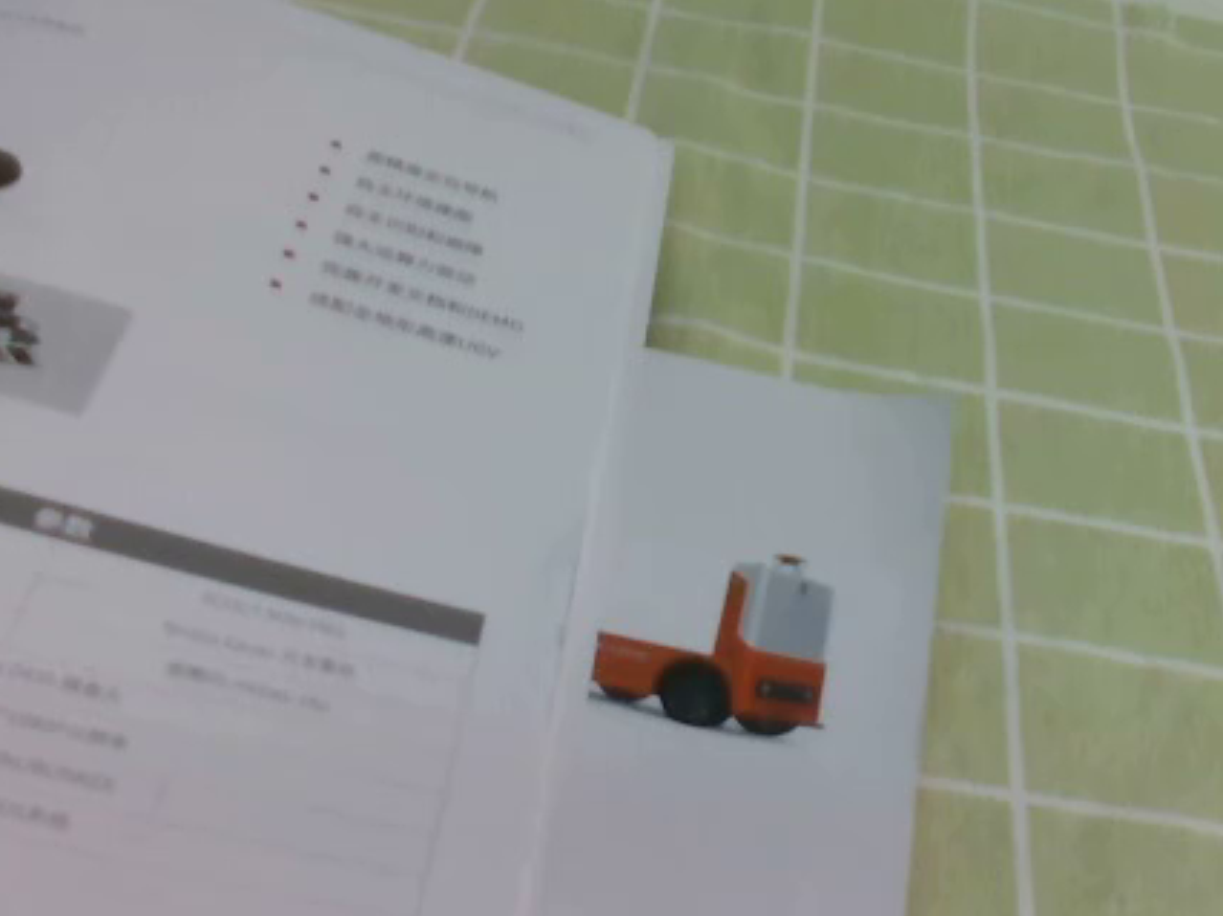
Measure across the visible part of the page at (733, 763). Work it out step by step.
Real size ≈ 6.3 cm
Opposite edges: (554, 747), (914, 780)
Apparent size = √((914 - 554)² + (780 - 747)²) = 362 px
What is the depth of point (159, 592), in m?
0.289
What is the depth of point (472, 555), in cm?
31.7
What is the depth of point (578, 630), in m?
0.315
